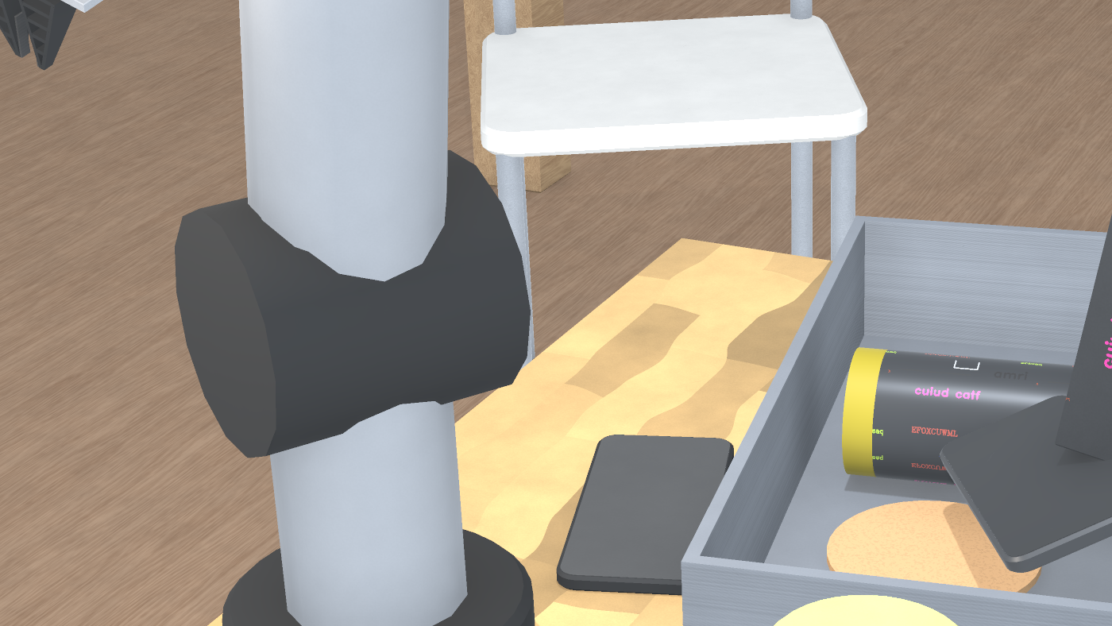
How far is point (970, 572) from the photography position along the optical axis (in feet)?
3.372

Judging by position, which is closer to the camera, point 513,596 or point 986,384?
point 513,596

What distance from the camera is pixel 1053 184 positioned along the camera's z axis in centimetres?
351.2

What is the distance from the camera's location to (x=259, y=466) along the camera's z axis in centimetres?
275.0

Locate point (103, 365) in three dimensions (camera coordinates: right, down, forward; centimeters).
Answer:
(-62.6, 7.3, 305.0)

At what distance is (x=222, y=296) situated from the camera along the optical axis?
890 mm

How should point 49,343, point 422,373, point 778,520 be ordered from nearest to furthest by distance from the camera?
1. point 422,373
2. point 778,520
3. point 49,343

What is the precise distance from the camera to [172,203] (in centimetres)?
362.5

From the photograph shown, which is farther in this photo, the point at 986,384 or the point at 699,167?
the point at 699,167

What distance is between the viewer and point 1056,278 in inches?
48.59

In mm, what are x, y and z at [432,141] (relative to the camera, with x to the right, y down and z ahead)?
(-48, -67, 864)

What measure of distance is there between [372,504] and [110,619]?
1591 mm

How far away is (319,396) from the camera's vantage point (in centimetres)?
87.4

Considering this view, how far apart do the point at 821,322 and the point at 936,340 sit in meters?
0.148

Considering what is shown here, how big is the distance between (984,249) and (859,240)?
7.1 cm

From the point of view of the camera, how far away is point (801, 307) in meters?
1.333

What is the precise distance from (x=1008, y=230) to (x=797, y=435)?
0.691ft
